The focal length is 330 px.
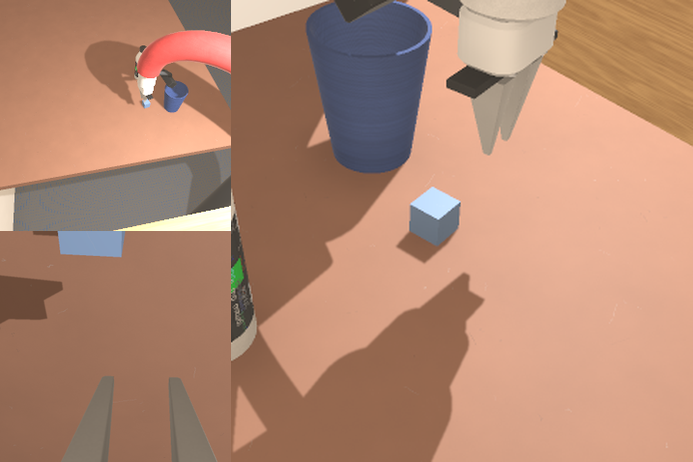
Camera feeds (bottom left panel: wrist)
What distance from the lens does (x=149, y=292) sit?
16.6 cm

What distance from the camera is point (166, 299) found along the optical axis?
168mm

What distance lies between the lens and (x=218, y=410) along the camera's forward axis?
8.95 inches

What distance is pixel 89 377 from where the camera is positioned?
21.5 cm

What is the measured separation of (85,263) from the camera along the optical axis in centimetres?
15.9

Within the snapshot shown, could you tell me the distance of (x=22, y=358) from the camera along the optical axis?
0.21 m

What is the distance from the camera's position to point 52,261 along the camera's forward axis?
0.524ft

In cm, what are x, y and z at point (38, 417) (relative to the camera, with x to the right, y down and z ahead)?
(-5.6, 5.2, 24.9)

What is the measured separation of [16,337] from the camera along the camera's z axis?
196 millimetres

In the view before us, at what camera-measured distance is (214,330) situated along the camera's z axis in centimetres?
18.0

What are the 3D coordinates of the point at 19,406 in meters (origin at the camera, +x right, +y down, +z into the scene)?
(-0.068, 0.042, 0.242)
